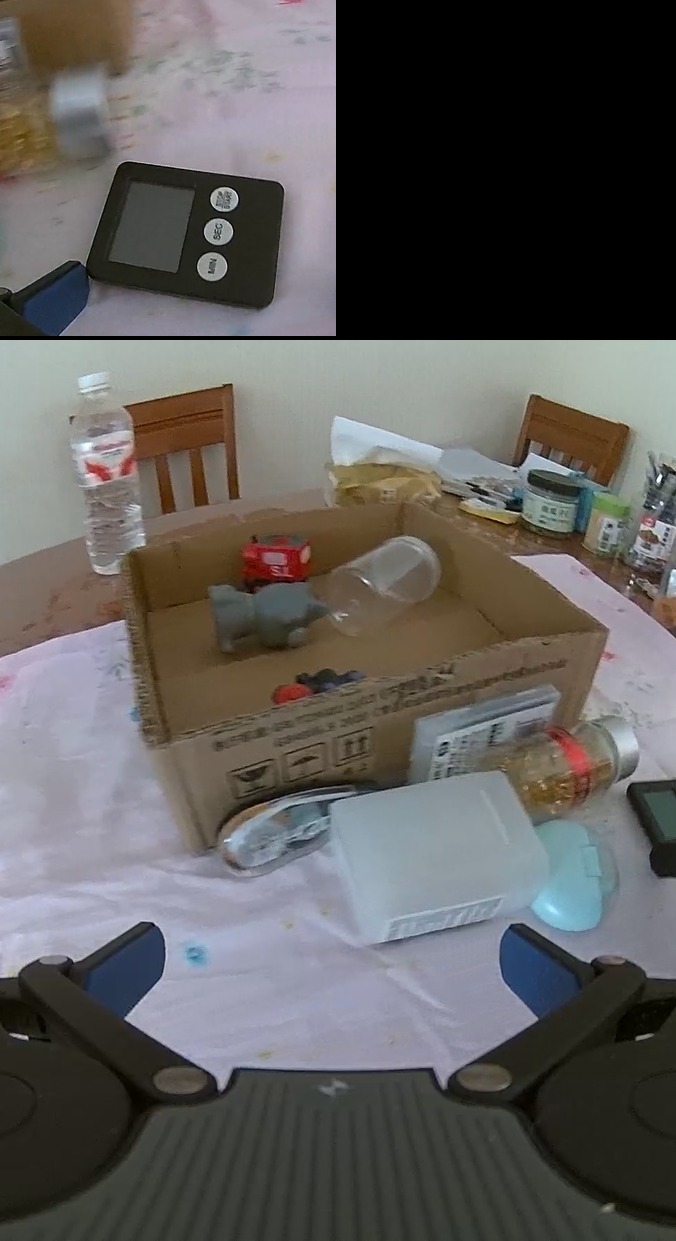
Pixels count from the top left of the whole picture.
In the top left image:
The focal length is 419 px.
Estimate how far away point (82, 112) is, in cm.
14.7
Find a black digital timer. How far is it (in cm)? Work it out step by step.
Position in the image: (186, 241)
Edges: (98, 222), (279, 247)
Apparent size = √((279 − 98)² + (247 − 222)²) = 183 px
Physical size ≈ 6.8 cm
Depth = focal length × physical size / apparent size = 419 × 6.8 / 183 = 15.6 cm
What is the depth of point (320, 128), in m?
0.190
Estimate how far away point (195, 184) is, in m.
0.163
